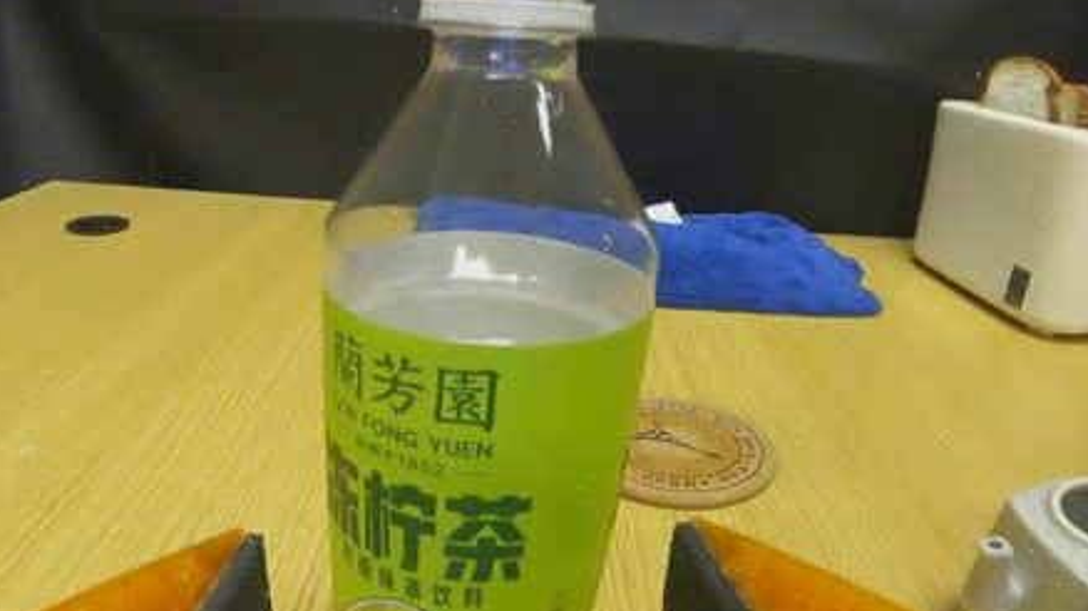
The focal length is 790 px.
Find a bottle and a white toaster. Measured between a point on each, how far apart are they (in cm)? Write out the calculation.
Bottle: at (485, 227), depth ≈ 11.6 cm
White toaster: at (1037, 232), depth ≈ 43.1 cm
Gap in the image plane ≈ 39.2 cm
Depth gap = 43.1 − 11.6 = 31.5 cm
Distance = √(gap in the image plane² + depth gap²) = √(39.2² + 31.5²) = 50.3 cm
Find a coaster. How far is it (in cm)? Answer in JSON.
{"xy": [694, 455], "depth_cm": 30.4}
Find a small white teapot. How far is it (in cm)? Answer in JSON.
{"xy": [1069, 525], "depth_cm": 15.5}
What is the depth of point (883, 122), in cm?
61.1
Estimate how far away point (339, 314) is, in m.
0.124
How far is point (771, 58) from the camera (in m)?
0.603
